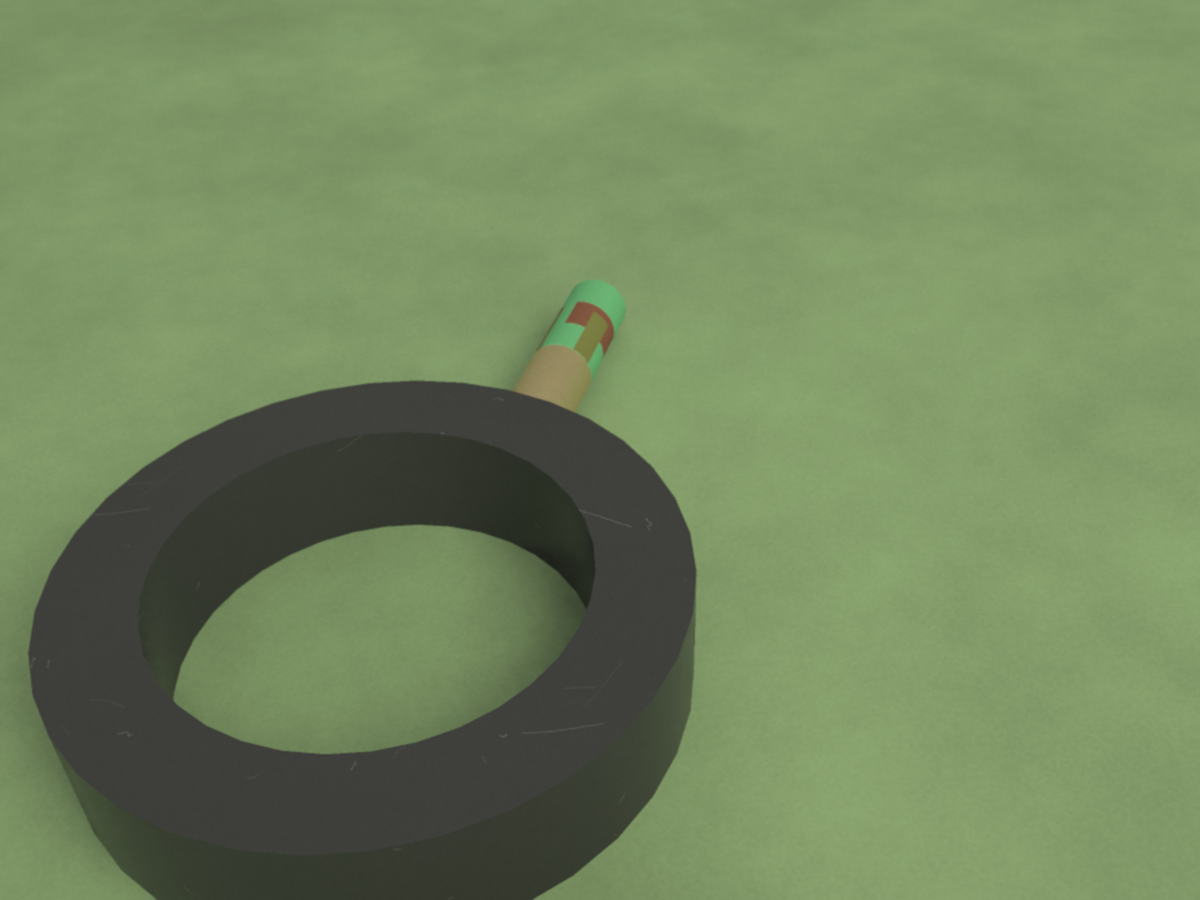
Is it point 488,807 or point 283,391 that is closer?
point 488,807

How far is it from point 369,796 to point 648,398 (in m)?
0.134

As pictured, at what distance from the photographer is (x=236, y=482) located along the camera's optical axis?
9.32 inches

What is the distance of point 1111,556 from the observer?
0.248 metres

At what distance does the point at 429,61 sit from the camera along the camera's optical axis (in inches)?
17.72

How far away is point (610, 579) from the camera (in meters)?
0.213

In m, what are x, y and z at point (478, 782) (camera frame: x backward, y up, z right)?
(-0.182, -0.047, -0.017)

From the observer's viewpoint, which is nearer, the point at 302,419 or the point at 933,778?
the point at 933,778

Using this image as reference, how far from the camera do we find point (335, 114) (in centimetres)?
41.7

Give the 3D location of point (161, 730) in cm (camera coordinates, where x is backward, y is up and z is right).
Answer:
(-19.1, -4.2, -6.5)

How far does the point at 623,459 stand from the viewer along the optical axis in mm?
237

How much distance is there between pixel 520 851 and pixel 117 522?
0.317ft

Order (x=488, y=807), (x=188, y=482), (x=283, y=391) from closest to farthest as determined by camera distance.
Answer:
(x=488, y=807) < (x=188, y=482) < (x=283, y=391)

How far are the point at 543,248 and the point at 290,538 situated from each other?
0.127 meters

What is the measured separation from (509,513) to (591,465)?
24 mm

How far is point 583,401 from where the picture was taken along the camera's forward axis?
29.2 centimetres

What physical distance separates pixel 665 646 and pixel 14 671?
121 millimetres

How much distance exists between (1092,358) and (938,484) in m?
0.063

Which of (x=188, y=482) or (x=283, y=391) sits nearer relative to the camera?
(x=188, y=482)

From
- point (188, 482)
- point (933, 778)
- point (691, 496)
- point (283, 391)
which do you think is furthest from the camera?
point (283, 391)

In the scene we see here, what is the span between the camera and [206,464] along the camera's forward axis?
0.240 meters

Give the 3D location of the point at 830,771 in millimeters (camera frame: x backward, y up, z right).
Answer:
(-211, -53, 38)

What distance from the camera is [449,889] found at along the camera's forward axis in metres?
0.183
